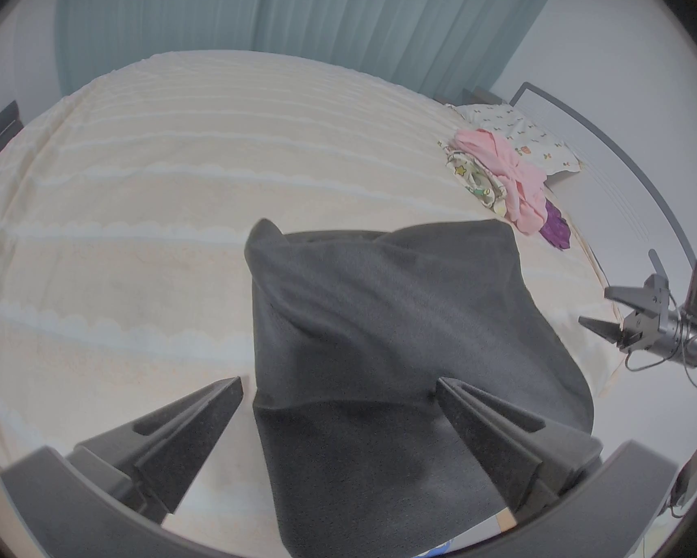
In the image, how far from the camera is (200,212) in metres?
0.135

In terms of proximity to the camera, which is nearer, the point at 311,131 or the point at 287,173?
the point at 287,173

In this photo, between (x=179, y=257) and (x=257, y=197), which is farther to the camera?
(x=257, y=197)

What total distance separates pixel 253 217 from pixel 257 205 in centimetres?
1.3

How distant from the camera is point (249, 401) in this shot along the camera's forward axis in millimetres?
91

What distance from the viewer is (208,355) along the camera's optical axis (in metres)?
0.095

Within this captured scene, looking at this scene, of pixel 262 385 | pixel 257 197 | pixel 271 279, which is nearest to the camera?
pixel 262 385

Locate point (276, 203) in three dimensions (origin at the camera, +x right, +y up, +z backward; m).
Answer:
(-0.059, 0.062, -0.162)

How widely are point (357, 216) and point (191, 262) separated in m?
0.138

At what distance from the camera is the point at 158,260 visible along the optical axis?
0.107m

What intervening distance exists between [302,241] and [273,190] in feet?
0.206

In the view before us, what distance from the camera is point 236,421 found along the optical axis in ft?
0.272

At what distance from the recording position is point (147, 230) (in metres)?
0.112

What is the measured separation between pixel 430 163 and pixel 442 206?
12.4cm

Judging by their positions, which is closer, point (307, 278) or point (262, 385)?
point (262, 385)

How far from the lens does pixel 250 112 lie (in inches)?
9.27

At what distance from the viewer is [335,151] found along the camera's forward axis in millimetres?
236

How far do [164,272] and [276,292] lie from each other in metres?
0.076

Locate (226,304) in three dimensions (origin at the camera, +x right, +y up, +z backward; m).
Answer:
(-0.072, -0.015, -0.112)

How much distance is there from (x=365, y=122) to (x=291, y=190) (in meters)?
0.267

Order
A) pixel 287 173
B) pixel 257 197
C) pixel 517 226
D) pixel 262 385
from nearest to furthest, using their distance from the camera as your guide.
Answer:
pixel 262 385
pixel 257 197
pixel 287 173
pixel 517 226

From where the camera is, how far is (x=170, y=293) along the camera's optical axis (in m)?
0.101

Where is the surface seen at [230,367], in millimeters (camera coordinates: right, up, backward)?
(-62, -47, -96)
